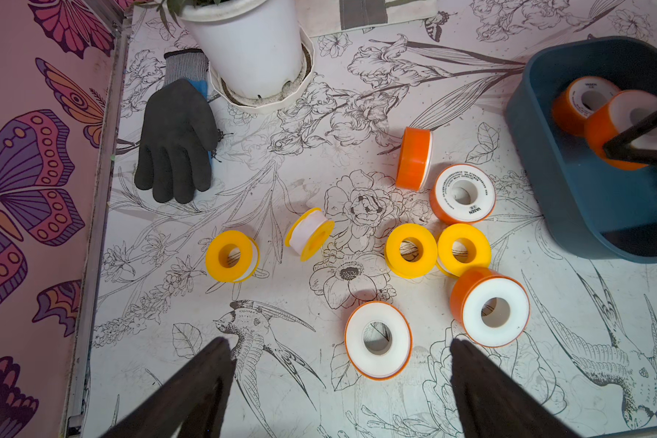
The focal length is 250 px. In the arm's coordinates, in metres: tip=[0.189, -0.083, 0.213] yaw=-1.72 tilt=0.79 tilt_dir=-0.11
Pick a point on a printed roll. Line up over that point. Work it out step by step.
Printed roll: pixel (483, 285)
Where the gripper would land: (350, 319)
Gap right in the image ~ 0.135 m
Gap up in the image ~ 0.032 m
Image right, in the arm's axes = (cos(yaw), sin(yaw)) = (cos(-1.72), sin(-1.72)) = (-0.149, -0.989)
Image up, in the arm's axes = (-sin(yaw), cos(yaw)) = (0.989, -0.149)
Move = gap right * image right + gap up * image up = 0.135 * (-0.149, -0.989) + 0.032 * (0.989, -0.149) = (0.012, -0.138) m
Goal = tip + move = (0.189, -0.083) + (0.012, -0.138) = (0.201, -0.221) m
Length of the move = sqrt(0.012**2 + (-0.138)**2) = 0.139 m
Lined up to begin with (within 0.02 m)? 0.139 >= 0.02, so no
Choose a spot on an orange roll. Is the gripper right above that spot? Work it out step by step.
Orange roll: pixel (416, 145)
Where the gripper would land: (350, 319)
Gap right in the image ~ 0.078 m
Gap up in the image ~ 0.177 m
Image right, in the arm's axes = (cos(yaw), sin(yaw)) = (cos(-1.72), sin(-1.72)) = (-0.149, -0.989)
Image up, in the arm's axes = (-sin(yaw), cos(yaw)) = (0.989, -0.149)
Move = gap right * image right + gap up * image up = 0.078 * (-0.149, -0.989) + 0.177 * (0.989, -0.149) = (0.163, -0.104) m
Goal = tip + move = (0.189, -0.083) + (0.163, -0.104) = (0.352, -0.187) m
Length of the move = sqrt(0.163**2 + (-0.104)**2) = 0.193 m
Lined up (within 0.02 m)? 0.193 >= 0.02, so no
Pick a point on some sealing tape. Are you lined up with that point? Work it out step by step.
Sealing tape: pixel (229, 240)
Where the gripper would land: (350, 319)
Gap right in the image ~ -0.146 m
Gap up in the image ~ 0.085 m
Image right, in the arm's axes = (cos(yaw), sin(yaw)) = (cos(-1.72), sin(-1.72)) = (-0.149, -0.989)
Image up, in the arm's axes = (-sin(yaw), cos(yaw)) = (0.989, -0.149)
Move = gap right * image right + gap up * image up = -0.146 * (-0.149, -0.989) + 0.085 * (0.989, -0.149) = (0.106, 0.132) m
Goal = tip + move = (0.189, -0.083) + (0.106, 0.132) = (0.295, 0.049) m
Length of the move = sqrt(0.106**2 + 0.132**2) = 0.169 m
Lined up (within 0.02 m)? 0.169 >= 0.02, so no
